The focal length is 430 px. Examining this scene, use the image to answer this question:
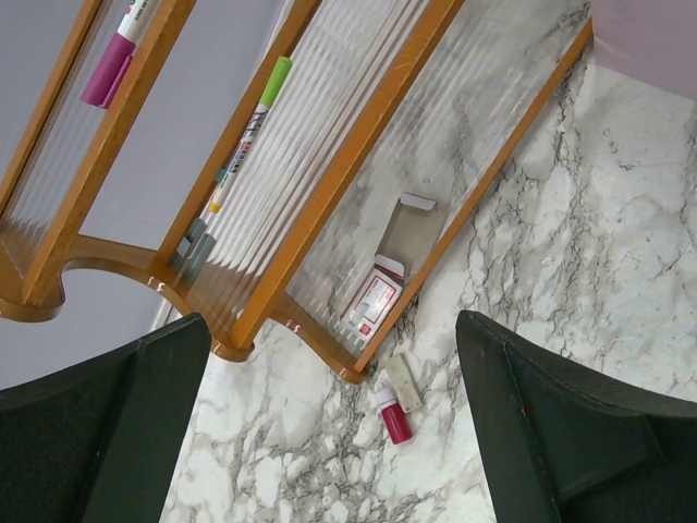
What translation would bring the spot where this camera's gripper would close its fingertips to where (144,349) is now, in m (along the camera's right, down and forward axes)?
(-0.044, 0.002, -0.045)

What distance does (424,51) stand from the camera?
0.944 ft

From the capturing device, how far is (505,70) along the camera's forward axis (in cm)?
41.9

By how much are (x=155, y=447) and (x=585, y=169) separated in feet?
1.271

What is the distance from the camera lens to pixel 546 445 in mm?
84

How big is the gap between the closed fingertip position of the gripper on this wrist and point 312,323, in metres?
0.330

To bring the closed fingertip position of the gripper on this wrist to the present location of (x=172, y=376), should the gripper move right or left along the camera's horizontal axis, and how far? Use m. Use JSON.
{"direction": "left", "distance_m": 0.043}

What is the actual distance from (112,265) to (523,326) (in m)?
0.348

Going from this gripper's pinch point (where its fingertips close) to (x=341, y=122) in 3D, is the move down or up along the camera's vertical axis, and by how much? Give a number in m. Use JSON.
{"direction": "up", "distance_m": 0.128}

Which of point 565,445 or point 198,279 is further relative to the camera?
point 198,279

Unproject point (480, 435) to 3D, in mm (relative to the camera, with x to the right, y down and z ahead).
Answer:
(38, 49, 124)

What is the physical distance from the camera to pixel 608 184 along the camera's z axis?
35.9cm

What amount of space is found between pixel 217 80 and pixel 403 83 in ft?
1.269

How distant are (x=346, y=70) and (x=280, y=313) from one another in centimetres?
24.4

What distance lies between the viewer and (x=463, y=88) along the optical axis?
1.441 ft

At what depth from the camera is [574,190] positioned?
372 mm

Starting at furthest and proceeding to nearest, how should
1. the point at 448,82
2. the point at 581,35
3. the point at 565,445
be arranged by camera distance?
the point at 448,82, the point at 581,35, the point at 565,445

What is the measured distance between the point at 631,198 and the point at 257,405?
44.1 centimetres

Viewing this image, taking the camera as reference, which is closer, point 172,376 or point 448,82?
point 172,376

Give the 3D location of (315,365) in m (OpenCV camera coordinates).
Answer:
(-0.042, 0.110, 0.480)

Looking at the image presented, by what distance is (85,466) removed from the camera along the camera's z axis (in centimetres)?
7.9

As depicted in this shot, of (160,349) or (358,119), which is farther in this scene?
(358,119)

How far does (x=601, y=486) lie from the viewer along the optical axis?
0.215ft

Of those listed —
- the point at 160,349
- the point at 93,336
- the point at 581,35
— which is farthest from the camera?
the point at 93,336

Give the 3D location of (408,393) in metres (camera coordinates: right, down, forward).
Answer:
(0.054, 0.121, 0.409)

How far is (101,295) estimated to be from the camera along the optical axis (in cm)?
56.7

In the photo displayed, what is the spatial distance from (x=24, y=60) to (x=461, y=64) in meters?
0.440
